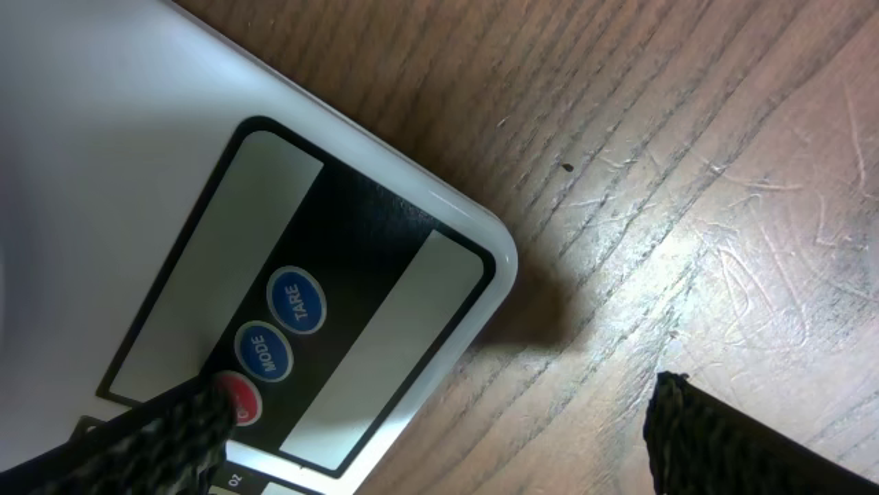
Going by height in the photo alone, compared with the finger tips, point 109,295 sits higher.
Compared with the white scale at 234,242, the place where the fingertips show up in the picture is lower.
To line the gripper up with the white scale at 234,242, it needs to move 4 centimeters to the left.
